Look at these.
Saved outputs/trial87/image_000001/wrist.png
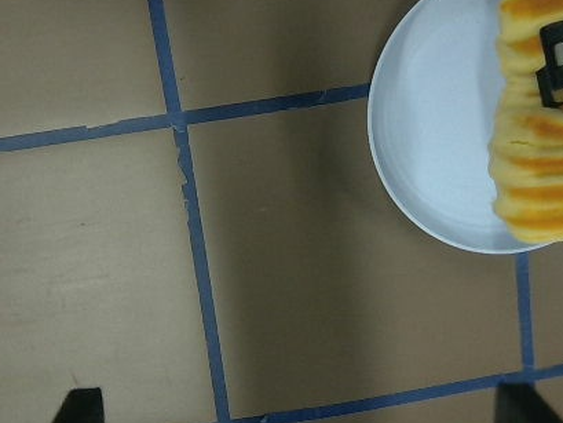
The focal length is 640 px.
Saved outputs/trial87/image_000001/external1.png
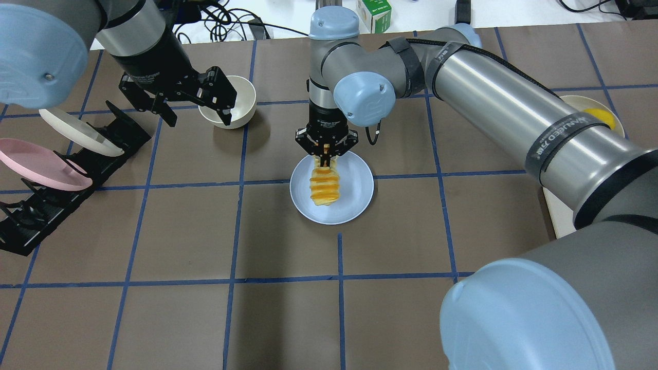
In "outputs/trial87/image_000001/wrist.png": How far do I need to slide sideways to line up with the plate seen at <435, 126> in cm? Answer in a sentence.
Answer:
The left-right offset of the plate seen at <435, 126> with respect to the end effector is 12.1 cm right.
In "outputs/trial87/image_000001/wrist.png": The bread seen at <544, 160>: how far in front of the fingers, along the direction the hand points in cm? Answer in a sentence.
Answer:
Only counting the approach direction, the bread seen at <544, 160> is forward of the fingertip plane by 20.3 cm.
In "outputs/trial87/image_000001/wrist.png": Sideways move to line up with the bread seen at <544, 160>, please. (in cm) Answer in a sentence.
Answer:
The left-right offset of the bread seen at <544, 160> with respect to the end effector is 15.2 cm right.
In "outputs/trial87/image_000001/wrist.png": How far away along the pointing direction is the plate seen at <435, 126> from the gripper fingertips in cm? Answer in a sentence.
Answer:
The plate seen at <435, 126> lies ahead of the gripper tips, along the gripper axis, by 30.7 cm.
